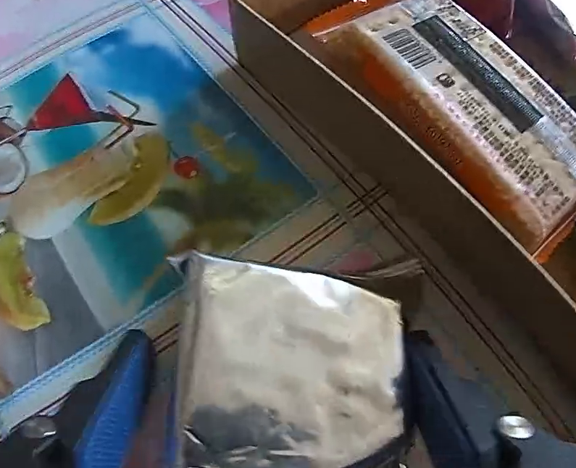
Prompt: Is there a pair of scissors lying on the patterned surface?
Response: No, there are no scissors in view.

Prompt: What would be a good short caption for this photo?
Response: Gripper at a shiny packet on a colourful printed surface

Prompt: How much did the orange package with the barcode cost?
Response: The photo can't show its price.

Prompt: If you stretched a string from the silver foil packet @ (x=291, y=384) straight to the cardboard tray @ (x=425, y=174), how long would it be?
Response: About 67 millimeters.

